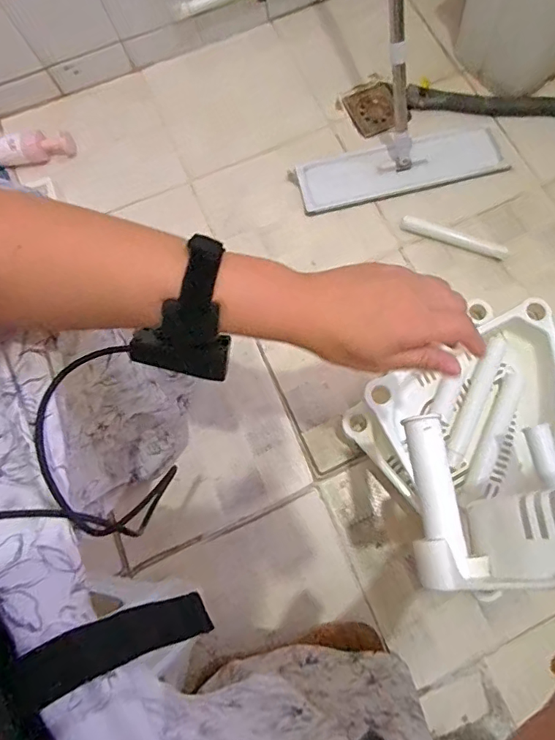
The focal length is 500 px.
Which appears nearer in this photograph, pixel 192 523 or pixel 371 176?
pixel 192 523

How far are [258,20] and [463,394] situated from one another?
923 mm

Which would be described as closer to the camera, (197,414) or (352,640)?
(352,640)

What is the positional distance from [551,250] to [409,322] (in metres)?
0.696

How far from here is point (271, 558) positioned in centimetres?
79.1

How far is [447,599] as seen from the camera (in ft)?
2.505

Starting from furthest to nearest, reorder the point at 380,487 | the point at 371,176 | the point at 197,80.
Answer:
the point at 197,80 > the point at 371,176 > the point at 380,487

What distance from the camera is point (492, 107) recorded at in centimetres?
90.8

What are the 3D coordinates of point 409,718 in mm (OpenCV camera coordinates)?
(135, 343, 541)

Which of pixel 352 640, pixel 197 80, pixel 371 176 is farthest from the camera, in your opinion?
pixel 197 80

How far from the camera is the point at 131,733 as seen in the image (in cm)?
32.8

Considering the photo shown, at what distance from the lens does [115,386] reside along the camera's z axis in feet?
1.705

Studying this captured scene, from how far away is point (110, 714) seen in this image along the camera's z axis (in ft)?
1.092

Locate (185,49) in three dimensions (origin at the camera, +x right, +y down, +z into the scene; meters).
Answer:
(-0.202, -0.705, 1.027)

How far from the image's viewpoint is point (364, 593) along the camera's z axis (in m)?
0.761

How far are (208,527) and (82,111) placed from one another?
892 mm

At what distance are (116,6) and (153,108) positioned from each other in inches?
7.41

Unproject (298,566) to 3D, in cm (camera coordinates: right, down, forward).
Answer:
(3.6, 28.4, 78.4)

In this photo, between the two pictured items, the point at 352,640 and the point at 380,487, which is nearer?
the point at 352,640

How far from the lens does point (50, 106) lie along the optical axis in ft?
3.430

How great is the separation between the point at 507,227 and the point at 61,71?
3.101ft

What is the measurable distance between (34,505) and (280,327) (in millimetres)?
215

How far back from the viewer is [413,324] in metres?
0.328
